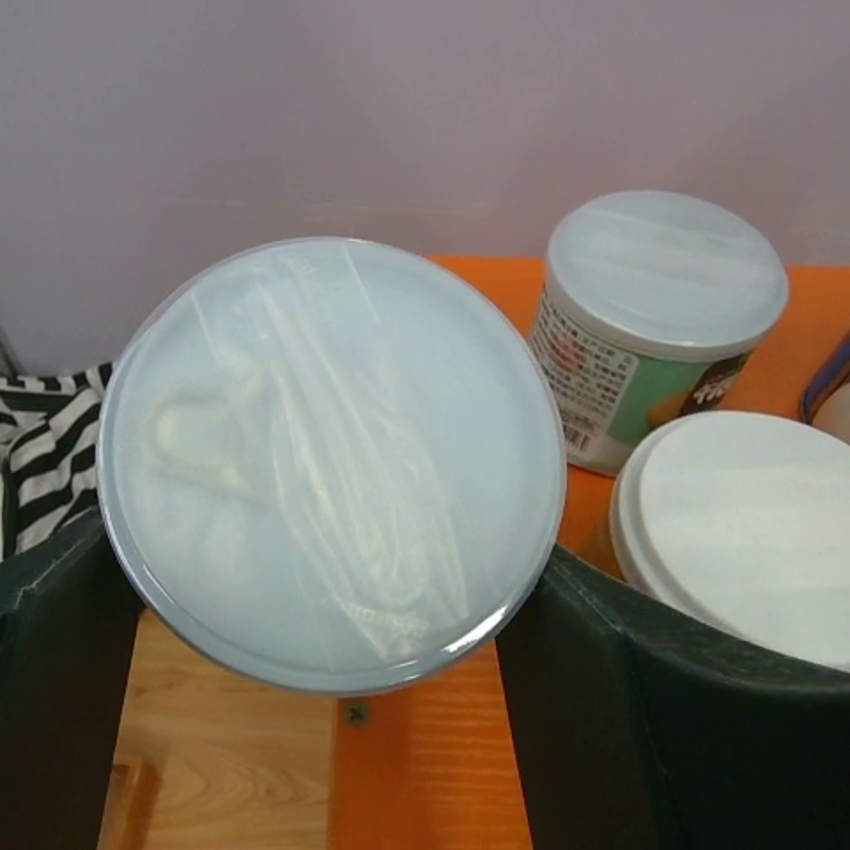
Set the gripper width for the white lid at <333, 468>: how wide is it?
I'd estimate 75 mm.
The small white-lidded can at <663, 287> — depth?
194 mm or so.
